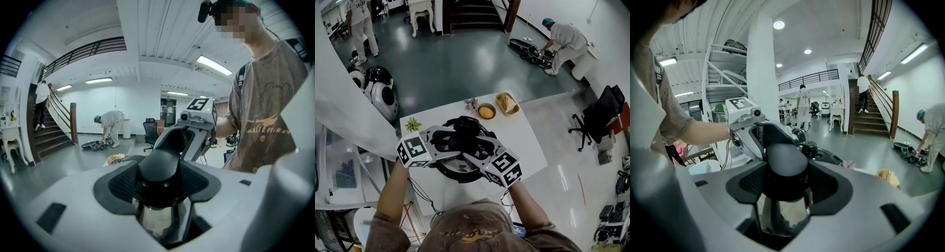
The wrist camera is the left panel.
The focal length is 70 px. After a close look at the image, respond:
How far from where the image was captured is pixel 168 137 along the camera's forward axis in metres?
0.18

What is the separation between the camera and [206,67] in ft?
6.08

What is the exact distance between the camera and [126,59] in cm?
157.4

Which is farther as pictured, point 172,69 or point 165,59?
point 172,69

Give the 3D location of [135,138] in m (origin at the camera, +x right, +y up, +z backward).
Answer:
(-0.900, -0.547, -2.915)

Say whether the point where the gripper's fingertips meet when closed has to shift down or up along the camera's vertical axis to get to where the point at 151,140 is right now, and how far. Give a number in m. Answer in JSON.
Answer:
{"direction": "down", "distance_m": 0.455}

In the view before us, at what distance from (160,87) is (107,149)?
3.11 m

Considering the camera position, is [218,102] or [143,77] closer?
[143,77]

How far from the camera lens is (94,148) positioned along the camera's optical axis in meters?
1.62

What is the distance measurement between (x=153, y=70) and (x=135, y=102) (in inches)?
58.63

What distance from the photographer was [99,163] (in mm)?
1113

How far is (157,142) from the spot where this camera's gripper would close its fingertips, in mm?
68

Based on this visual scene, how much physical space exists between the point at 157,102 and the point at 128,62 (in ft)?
6.27

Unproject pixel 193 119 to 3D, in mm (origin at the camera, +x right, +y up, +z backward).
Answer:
(90, 14, -175)

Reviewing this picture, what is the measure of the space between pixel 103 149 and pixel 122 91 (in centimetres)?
245.3

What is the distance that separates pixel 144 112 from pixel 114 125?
1.50 metres

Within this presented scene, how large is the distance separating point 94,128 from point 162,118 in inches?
166.51

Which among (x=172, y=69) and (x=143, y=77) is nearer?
(x=172, y=69)

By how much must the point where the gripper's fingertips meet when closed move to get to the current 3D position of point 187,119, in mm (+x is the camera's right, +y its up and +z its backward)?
(70, 67, -78)

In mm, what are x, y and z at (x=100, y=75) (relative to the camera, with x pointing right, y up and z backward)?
(-2401, 2074, -2275)

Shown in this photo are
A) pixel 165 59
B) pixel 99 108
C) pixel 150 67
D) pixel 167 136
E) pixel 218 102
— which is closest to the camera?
pixel 167 136

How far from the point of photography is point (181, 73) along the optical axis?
2.49m

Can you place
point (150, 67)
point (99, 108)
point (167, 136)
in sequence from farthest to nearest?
point (99, 108) > point (150, 67) > point (167, 136)

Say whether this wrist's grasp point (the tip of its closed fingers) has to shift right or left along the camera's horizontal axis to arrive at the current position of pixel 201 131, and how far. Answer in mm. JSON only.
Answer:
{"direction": "right", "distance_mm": 88}

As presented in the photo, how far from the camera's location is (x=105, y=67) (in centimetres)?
176.5

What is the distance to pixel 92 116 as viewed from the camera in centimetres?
271.6

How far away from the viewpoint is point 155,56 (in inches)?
67.13
